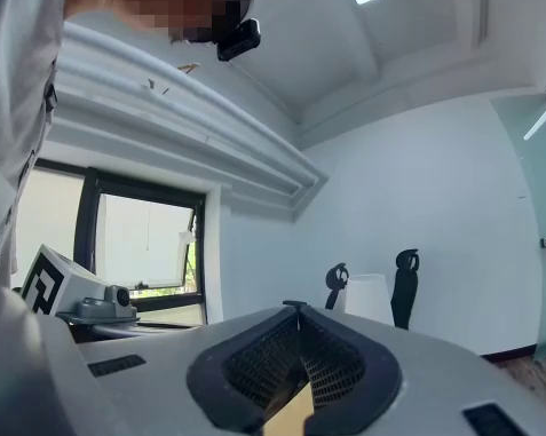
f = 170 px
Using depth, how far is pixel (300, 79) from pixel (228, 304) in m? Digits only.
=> 2.57
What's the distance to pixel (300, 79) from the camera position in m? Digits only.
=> 1.85
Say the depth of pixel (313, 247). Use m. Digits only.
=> 1.84
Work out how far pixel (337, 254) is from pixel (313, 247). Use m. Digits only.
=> 0.29
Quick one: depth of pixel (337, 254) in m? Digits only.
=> 1.63
